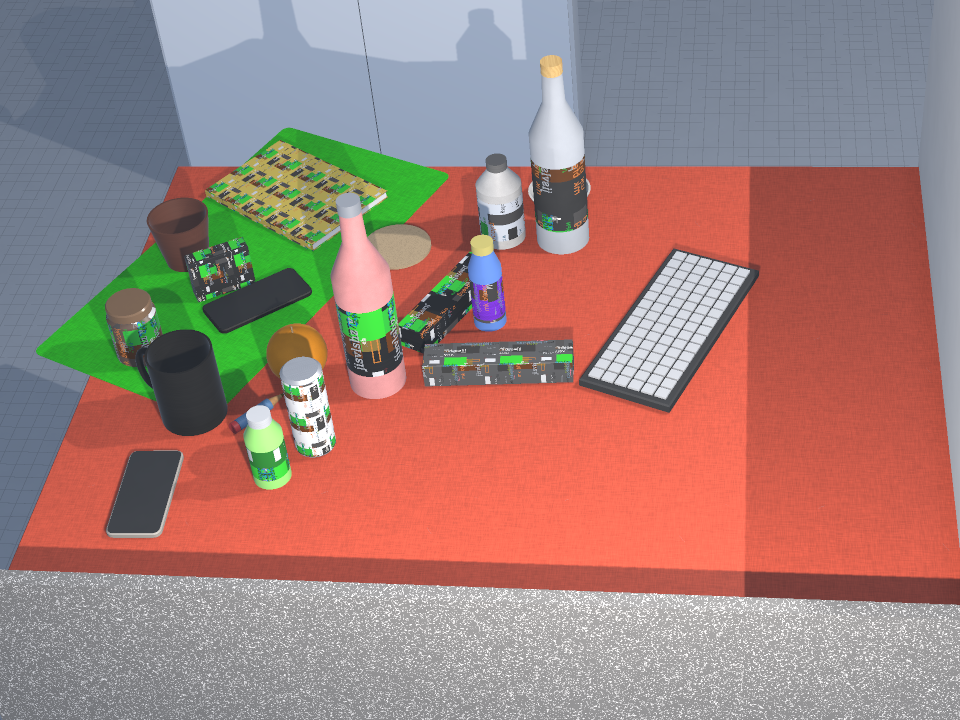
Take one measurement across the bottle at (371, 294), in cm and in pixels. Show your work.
Real size: about 7.4 cm
Endpoints: (335, 300), (392, 291)
Size in pixels = sqrt((392 - 335)^2 + (300 - 291)^2) = 58 px
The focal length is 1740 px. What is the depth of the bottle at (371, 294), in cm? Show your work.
Distance = focal length * real size / size in pixels = 1740 * 7.4 / 58 = 222.0 cm
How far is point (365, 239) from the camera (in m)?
2.178
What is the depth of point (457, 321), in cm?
241.4
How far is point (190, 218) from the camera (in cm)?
257.2
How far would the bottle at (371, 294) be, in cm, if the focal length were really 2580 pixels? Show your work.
Distance = focal length * real size / size in pixels = 2580 * 7.4 / 58 = 329.2 cm
